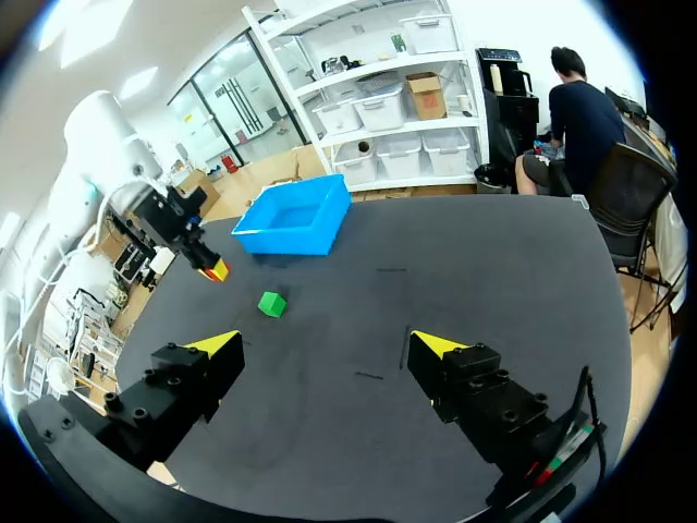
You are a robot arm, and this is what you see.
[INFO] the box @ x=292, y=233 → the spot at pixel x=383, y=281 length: 0.177 metres.
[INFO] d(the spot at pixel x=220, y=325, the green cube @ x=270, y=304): 0.147 metres.
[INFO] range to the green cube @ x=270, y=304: 0.350 metres.
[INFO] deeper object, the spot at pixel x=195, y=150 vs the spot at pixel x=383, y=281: The spot at pixel x=195, y=150.
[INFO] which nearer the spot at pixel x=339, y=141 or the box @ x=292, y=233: The box @ x=292, y=233.
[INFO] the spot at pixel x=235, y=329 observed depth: 0.379 metres.
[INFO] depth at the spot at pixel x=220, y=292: 0.468 metres.
